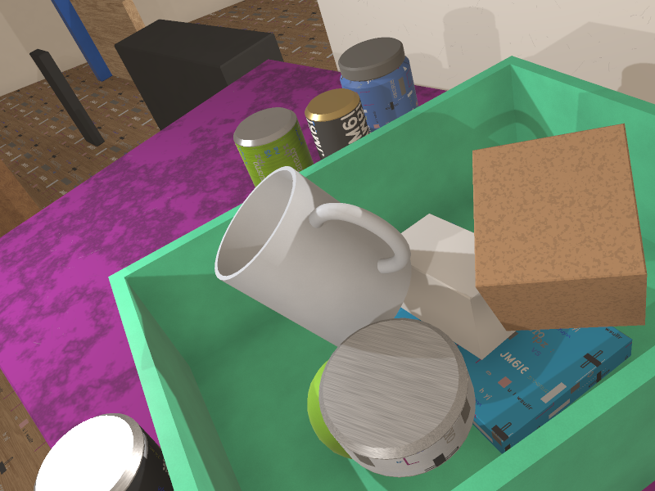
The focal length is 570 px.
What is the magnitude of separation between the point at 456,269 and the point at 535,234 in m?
0.101

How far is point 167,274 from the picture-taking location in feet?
1.505

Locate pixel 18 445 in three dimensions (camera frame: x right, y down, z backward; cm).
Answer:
(-75.1, 48.6, -139.5)

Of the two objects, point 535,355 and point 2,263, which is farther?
point 2,263

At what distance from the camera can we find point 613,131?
0.297 m

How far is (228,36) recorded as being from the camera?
1.586 m

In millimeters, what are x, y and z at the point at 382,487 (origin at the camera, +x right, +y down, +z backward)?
(37, 162, -384)

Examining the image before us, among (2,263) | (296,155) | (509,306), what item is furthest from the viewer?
(2,263)

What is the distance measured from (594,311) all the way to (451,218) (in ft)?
0.826

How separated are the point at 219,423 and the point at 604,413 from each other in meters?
0.300

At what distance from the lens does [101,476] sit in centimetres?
30.9

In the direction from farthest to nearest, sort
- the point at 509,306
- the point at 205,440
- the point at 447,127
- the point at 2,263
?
the point at 2,263 > the point at 447,127 > the point at 205,440 > the point at 509,306

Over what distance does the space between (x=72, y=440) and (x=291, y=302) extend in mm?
150

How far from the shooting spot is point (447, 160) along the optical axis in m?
0.536

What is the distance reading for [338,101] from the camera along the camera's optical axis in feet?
1.718

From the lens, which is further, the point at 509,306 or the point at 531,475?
the point at 509,306

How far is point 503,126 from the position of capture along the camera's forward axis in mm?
547

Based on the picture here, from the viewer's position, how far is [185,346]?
50.3 centimetres

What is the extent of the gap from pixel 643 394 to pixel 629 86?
0.592 metres

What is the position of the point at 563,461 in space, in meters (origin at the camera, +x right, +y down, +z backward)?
(0.109, 0.100, -0.265)

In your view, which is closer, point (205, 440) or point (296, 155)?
point (205, 440)

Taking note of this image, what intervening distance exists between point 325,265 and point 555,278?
0.131m

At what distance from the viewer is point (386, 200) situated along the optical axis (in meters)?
0.526
